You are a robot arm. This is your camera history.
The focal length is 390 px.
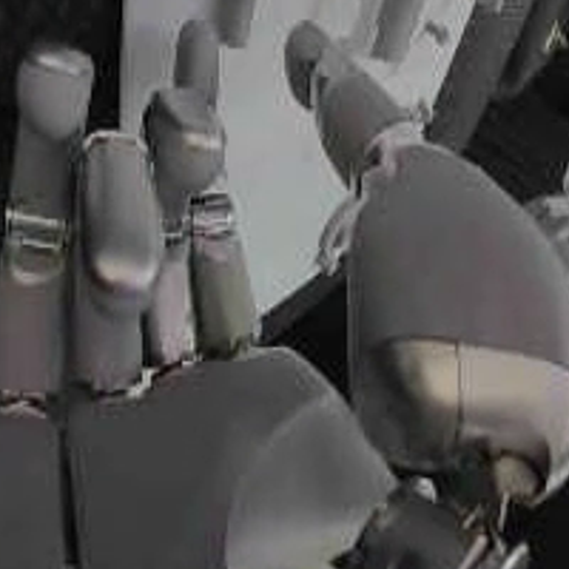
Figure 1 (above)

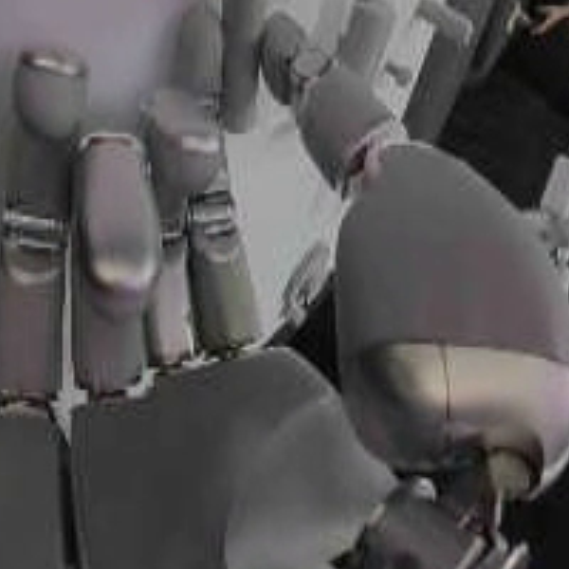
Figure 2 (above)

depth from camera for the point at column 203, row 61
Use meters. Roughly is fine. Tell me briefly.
Somewhere near 0.12 m.

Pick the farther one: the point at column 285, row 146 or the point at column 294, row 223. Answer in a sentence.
The more distant is the point at column 294, row 223.

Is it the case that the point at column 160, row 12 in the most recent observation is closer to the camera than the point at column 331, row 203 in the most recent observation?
yes

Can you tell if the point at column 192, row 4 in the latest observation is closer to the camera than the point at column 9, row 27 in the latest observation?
no

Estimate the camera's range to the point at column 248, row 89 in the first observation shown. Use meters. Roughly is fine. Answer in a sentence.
Its depth is about 0.18 m.

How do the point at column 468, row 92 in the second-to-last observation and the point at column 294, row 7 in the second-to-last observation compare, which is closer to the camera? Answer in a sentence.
The closer one is the point at column 294, row 7 in the second-to-last observation.

